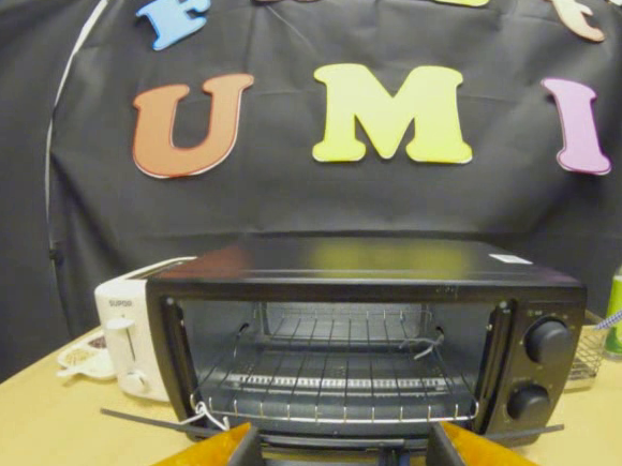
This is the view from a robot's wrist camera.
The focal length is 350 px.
Is the distance from the camera to the white appliance at (133, 336) greater than the distance to the toaster oven at (369, 345)? True or false? Answer: False
Depth estimate for the point at (526, 427), please. Answer: The point at (526, 427) sits about 19.3 centimetres away.
Quick check: how far is the toaster oven at (369, 345) from the point at (402, 205)? Answer: Close to 36.9 centimetres.
